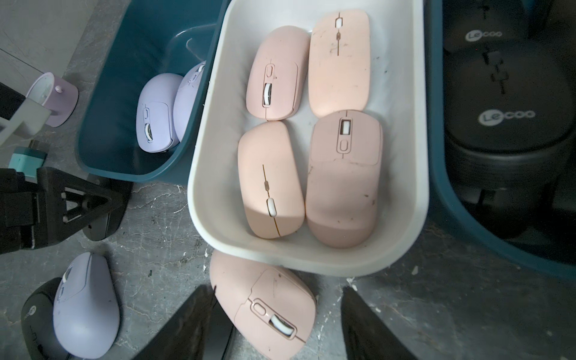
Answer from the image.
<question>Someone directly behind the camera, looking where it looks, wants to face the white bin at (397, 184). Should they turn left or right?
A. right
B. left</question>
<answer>A.</answer>
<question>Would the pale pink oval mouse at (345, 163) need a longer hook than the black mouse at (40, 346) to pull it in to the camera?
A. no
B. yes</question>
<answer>A.</answer>
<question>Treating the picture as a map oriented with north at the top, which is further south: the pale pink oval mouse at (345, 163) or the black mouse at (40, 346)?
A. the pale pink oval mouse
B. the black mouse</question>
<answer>B.</answer>
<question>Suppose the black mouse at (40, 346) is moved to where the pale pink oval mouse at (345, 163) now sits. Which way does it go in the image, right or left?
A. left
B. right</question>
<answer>B.</answer>
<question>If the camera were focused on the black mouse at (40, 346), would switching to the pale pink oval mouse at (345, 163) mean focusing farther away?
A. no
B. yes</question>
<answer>A.</answer>
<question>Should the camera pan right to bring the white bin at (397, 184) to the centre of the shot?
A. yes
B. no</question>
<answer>A.</answer>
